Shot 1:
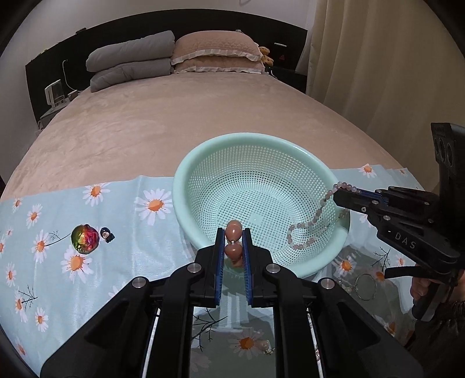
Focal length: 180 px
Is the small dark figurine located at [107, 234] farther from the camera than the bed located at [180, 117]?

Nope

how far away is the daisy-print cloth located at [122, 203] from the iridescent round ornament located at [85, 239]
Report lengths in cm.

8.2 centimeters

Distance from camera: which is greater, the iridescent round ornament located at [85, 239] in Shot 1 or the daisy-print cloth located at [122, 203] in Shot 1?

The daisy-print cloth

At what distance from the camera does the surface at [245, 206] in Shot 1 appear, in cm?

26.6 centimeters

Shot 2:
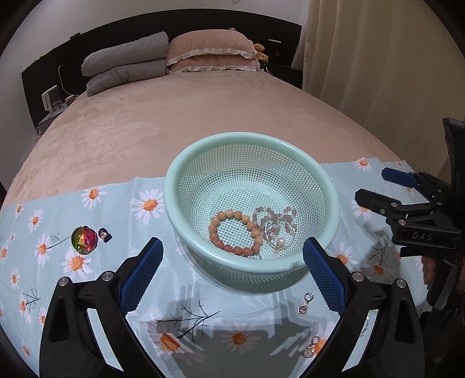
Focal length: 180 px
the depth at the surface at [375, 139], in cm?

54.8 centimeters

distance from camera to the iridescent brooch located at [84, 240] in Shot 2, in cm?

18.6 centimeters

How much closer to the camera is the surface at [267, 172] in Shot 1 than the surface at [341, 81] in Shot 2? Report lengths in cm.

72.5 centimeters

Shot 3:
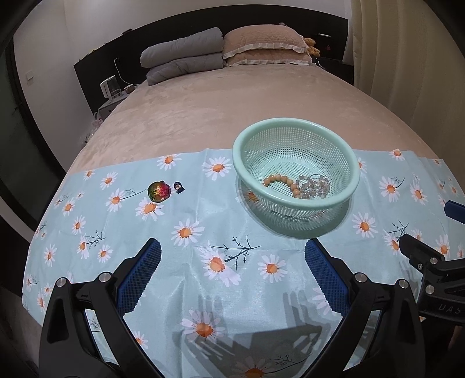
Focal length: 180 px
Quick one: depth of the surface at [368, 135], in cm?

39.3 centimeters

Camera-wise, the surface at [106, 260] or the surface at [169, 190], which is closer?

The surface at [106, 260]

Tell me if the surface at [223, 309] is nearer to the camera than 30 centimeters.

Yep

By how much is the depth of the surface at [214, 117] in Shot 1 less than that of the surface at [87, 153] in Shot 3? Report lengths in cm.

7.1 centimeters

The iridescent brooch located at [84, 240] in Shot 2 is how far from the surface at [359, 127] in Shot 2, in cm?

93.1 centimeters

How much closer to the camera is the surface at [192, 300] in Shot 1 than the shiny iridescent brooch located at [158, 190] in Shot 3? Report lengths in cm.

26.2 centimeters

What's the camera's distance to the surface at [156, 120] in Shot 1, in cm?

43.3 centimeters

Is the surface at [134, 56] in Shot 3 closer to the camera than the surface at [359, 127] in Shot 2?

Nope

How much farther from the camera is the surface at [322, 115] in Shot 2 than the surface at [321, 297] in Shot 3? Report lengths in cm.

40.3 centimeters

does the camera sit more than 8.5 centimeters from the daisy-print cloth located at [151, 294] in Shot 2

Yep

